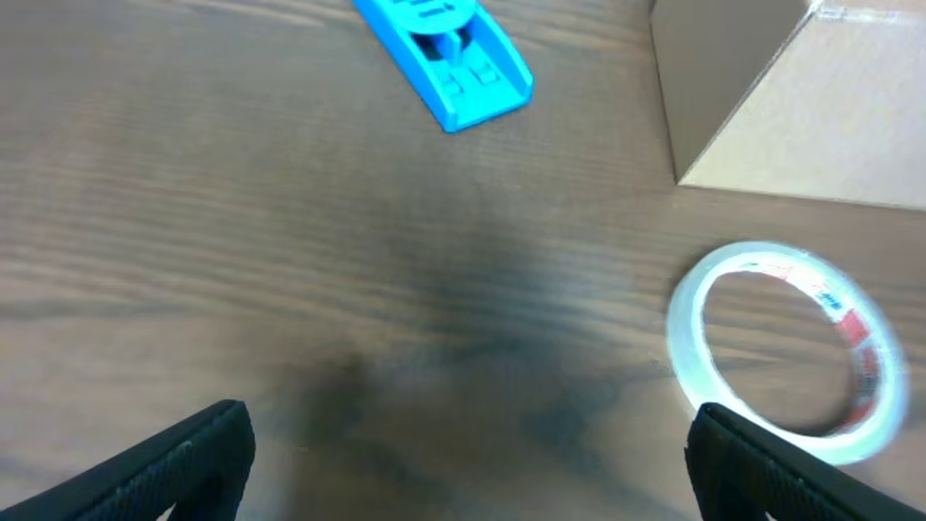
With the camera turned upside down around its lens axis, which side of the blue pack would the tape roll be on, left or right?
left

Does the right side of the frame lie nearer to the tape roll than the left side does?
yes

